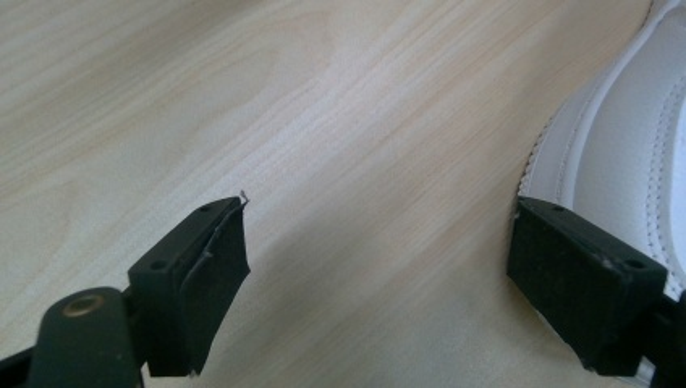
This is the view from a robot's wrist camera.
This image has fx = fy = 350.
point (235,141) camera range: 0.14 metres
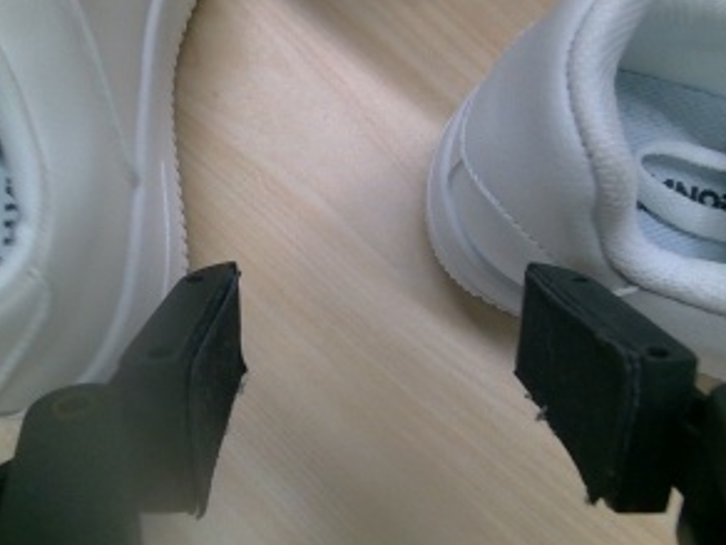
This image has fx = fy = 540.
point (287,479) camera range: 0.19 metres
